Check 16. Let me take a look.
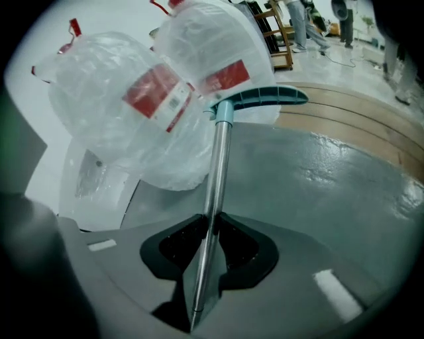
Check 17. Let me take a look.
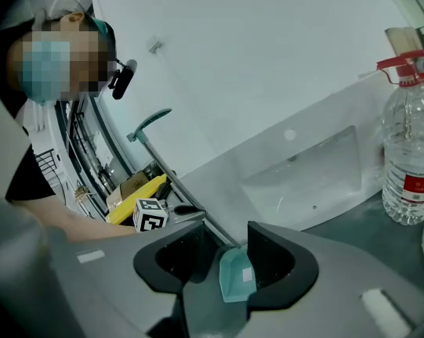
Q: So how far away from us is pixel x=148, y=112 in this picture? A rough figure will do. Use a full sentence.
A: Pixel x=148, y=112 appears at a camera distance of 0.63 m.
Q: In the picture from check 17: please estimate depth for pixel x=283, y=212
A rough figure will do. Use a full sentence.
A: Seen from the camera, pixel x=283, y=212 lies at a depth of 0.42 m.
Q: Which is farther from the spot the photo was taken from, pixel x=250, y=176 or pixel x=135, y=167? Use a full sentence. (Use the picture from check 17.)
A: Out of pixel x=250, y=176 and pixel x=135, y=167, the one further from the camera is pixel x=135, y=167.
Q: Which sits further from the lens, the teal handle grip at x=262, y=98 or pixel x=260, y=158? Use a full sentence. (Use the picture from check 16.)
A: Of the pair pixel x=260, y=158 and the teal handle grip at x=262, y=98, the one farther out is pixel x=260, y=158.
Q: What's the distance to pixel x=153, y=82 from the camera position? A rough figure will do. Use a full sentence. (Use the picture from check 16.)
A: Pixel x=153, y=82 has a depth from the camera of 0.12 m.
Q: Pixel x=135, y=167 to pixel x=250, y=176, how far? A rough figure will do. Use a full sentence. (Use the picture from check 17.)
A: Between pixel x=135, y=167 and pixel x=250, y=176, the distance is 1.50 m.
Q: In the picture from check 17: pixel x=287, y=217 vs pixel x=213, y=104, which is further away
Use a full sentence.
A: Of pixel x=287, y=217 and pixel x=213, y=104, the more remote from the camera is pixel x=213, y=104.
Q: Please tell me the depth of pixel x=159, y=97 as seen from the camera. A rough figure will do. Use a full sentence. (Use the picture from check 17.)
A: The camera sees pixel x=159, y=97 at a depth of 0.57 m.
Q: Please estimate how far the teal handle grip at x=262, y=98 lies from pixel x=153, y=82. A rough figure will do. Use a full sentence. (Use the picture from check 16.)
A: Pixel x=153, y=82 lies at a distance from the teal handle grip at x=262, y=98 of about 0.17 m.
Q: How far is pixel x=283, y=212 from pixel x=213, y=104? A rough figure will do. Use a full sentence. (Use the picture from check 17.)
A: The estimated distance from pixel x=213, y=104 to pixel x=283, y=212 is 0.57 m.
